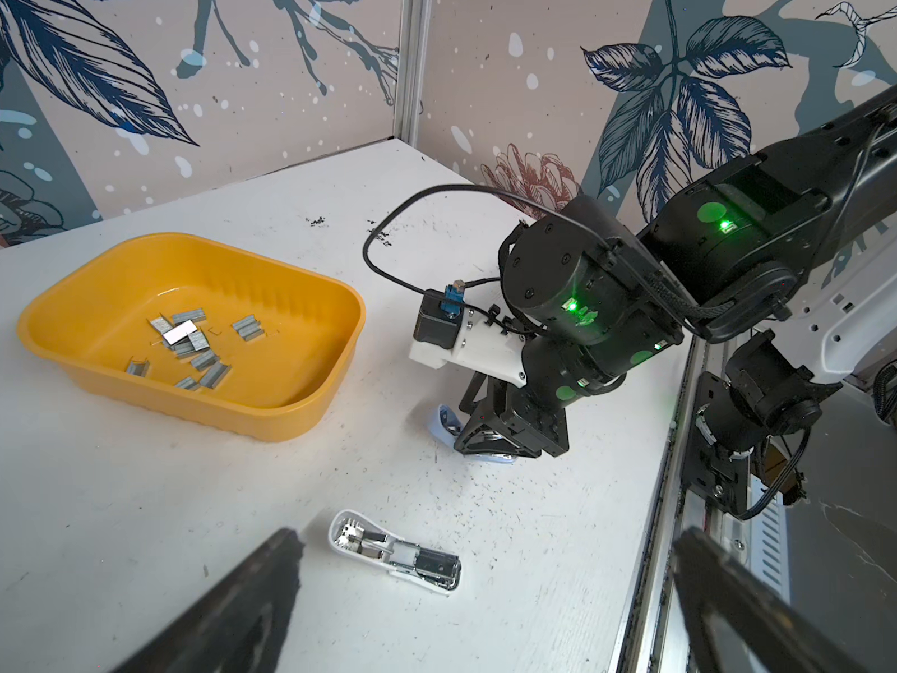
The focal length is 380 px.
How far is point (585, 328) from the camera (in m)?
0.217
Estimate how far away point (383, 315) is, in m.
0.482
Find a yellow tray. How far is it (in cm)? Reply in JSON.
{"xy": [161, 274], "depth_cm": 40.2}
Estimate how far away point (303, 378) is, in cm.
39.2
